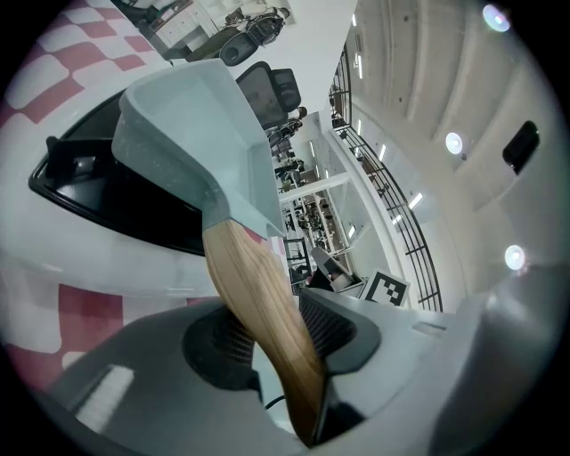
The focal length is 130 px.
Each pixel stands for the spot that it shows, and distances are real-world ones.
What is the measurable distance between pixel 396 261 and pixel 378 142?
249.74 inches

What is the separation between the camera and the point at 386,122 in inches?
162.80

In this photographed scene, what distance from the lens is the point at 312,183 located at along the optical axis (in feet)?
13.532

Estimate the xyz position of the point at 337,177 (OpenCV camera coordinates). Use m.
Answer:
(1.722, -1.536, 3.899)

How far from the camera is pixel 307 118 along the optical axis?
4.790m

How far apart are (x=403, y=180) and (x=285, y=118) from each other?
692.5 centimetres

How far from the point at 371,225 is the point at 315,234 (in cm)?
164.2

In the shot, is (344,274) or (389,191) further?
(389,191)

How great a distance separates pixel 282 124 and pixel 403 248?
379.3cm

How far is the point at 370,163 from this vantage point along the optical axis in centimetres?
401.2

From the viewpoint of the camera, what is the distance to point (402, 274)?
2576mm

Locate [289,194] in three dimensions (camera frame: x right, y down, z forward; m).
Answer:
(0.227, -1.047, 4.302)

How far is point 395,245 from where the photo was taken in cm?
278.9

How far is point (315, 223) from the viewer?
4.049 m

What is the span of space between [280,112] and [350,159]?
395.4 cm

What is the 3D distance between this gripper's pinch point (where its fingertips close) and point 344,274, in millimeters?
151

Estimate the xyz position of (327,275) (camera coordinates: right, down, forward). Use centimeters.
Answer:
(8.3, 9.1, 23.5)

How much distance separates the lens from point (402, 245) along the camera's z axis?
2.752m

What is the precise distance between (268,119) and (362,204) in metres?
3.663

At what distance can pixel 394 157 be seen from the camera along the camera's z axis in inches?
189.38

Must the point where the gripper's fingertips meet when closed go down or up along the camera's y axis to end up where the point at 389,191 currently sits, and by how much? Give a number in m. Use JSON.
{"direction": "up", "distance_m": 1.205}
